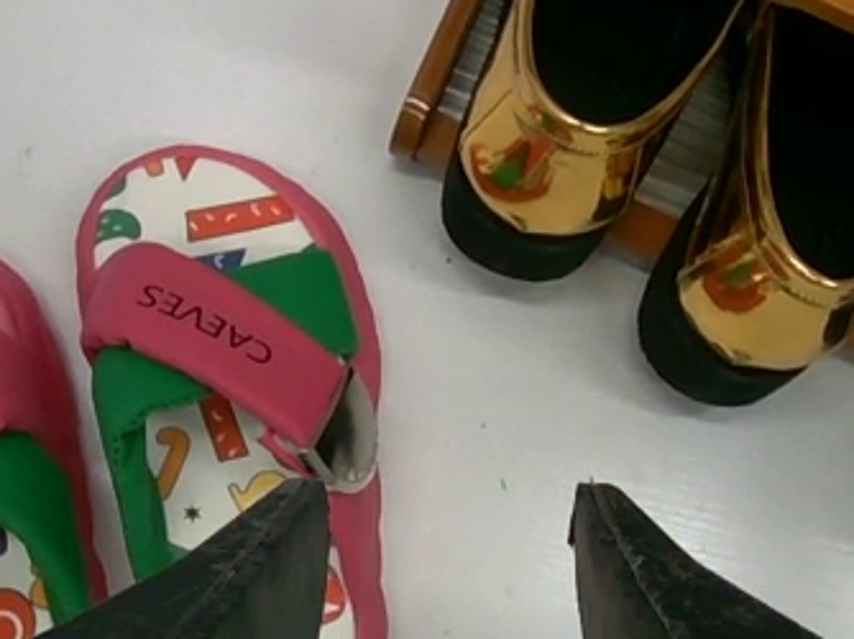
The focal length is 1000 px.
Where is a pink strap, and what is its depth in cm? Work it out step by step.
Location: (159, 300)
Edge pixels: (94, 287), (341, 392)
Apparent size = sqrt((341 - 94)^2 + (392 - 287)^2) = 268 px
Real size ≈ 8.9 cm
Depth = focal length * real size / apparent size = 1000 * 8.9 / 268 = 33.2 cm
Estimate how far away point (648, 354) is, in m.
0.408
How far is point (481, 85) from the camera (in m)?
0.359
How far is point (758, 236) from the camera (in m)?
0.332
